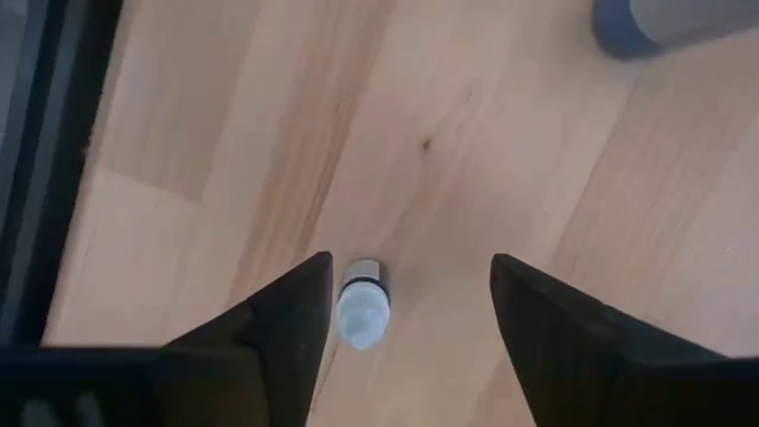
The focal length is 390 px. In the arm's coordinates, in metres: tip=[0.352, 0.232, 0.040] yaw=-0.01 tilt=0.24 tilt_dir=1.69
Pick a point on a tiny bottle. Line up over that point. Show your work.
Tiny bottle: at (361, 311)
Spot straight below the gripper: (407, 244)
Gap right in the image ≈ -0.016 m
Gap up in the image ≈ -0.013 m
Image right, in the arm's axes = (cos(yaw), sin(yaw)) = (cos(-0.01), sin(-0.01)) = (1.000, -0.010)
Image up, in the arm's axes = (-sin(yaw), cos(yaw)) = (0.010, 1.000)
Move = gap right × image right + gap up × image up = -0.016 × (1.000, -0.010) + (-0.013) × (0.010, 1.000) = (-0.016, -0.013) m
Target = tip + move = (0.352, 0.232) + (-0.016, -0.013) = (0.336, 0.219) m
Length of the move = √((-0.016)² + (-0.013)²) = 0.021 m
Already lined up (within 0.02 m)? 0.021 ≥ 0.02, so no
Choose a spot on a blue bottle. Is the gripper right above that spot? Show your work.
Blue bottle: at (677, 24)
Spot straight below the gripper: (407, 244)
Gap right in the image ≈ 0.076 m
Gap up in the image ≈ 0.073 m
Image right, in the arm's axes = (cos(yaw), sin(yaw)) = (cos(-0.01), sin(-0.01)) = (1.000, -0.010)
Image up, in the arm's axes = (-sin(yaw), cos(yaw)) = (0.010, 1.000)
Move = gap right × image right + gap up × image up = 0.076 × (1.000, -0.010) + 0.073 × (0.010, 1.000) = (0.077, 0.072) m
Target = tip + move = (0.352, 0.232) + (0.077, 0.072) = (0.429, 0.304) m
Length of the move = √(0.077² + 0.072²) = 0.105 m
Lined up (within 0.02 m)? 0.105 ≥ 0.02, so no
